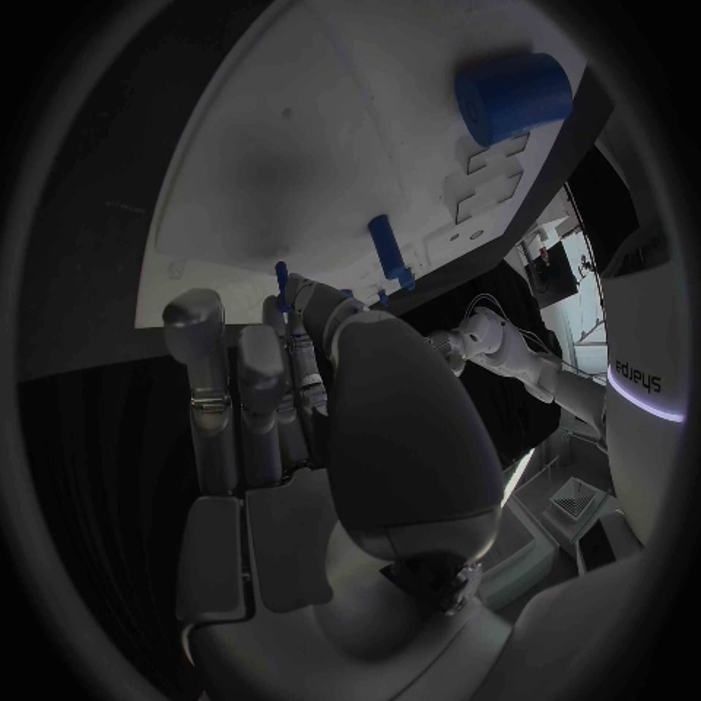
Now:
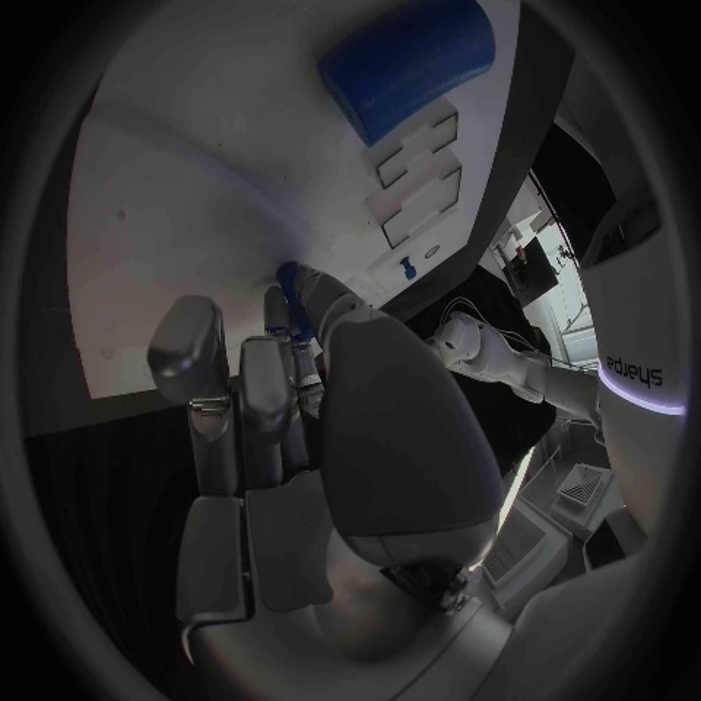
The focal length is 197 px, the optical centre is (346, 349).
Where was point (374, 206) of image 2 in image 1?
[453, 185]
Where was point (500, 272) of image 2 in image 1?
[522, 269]
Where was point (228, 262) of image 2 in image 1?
[342, 197]
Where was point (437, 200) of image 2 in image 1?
[498, 193]
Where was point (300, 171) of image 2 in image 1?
[414, 141]
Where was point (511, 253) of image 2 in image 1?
[535, 252]
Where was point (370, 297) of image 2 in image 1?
[416, 265]
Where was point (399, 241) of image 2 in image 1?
[463, 219]
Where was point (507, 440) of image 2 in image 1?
[510, 436]
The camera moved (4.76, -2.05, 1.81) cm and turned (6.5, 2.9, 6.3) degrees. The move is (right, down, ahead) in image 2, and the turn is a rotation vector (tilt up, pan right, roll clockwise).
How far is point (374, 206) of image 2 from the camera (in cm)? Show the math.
Same point in image 1: (453, 185)
Lens distortion: too large to triangulate
Depth by eye ~ 11.6 cm
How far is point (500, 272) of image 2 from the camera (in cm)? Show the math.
Same point in image 1: (522, 269)
Lens distortion: too large to triangulate
Depth by eye ~ 124.3 cm
